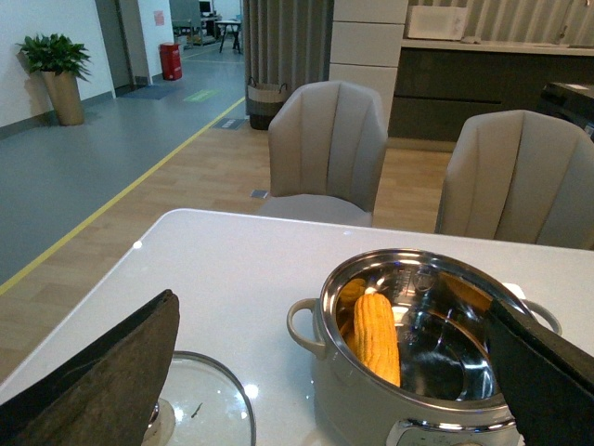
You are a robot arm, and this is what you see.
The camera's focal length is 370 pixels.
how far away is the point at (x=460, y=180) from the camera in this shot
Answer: 111.6 centimeters.
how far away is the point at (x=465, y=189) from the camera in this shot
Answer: 113.7 centimeters.
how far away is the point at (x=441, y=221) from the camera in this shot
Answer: 117.1 centimeters.
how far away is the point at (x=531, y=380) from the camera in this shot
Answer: 8.2 centimeters.
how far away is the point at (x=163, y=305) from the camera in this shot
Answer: 9.0 centimeters.
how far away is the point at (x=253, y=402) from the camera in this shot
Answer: 45.8 centimeters.
